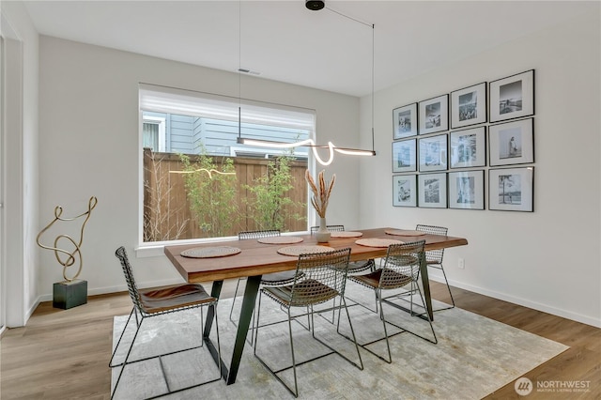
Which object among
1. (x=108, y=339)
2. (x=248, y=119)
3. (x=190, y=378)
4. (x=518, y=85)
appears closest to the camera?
(x=190, y=378)

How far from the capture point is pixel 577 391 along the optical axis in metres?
1.95

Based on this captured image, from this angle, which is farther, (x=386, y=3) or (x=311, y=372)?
(x=386, y=3)

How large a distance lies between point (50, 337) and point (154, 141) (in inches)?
90.8

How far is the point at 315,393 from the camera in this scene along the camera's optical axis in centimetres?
191

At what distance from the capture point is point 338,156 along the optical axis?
5.30 metres

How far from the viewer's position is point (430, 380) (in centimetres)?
204

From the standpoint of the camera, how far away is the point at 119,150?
3715mm

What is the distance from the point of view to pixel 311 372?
2.14m

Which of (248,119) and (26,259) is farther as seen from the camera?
(248,119)

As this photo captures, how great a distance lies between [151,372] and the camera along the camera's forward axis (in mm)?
2148

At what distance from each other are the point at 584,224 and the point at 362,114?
336cm

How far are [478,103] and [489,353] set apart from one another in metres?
2.64

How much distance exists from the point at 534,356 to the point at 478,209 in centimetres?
177

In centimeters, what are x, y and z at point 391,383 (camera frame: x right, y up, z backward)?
(55, -112, -201)

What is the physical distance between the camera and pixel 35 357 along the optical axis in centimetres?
231

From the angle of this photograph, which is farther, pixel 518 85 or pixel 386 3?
pixel 518 85

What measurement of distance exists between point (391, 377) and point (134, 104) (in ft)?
12.2

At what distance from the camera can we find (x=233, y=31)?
128 inches

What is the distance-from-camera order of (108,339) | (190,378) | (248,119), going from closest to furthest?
(190,378) → (108,339) → (248,119)

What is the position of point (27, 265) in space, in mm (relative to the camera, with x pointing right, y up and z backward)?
(-2472, -592, -2990)

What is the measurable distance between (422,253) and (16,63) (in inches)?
147

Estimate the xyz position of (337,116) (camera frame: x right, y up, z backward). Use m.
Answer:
(0.59, 1.32, -5.25)
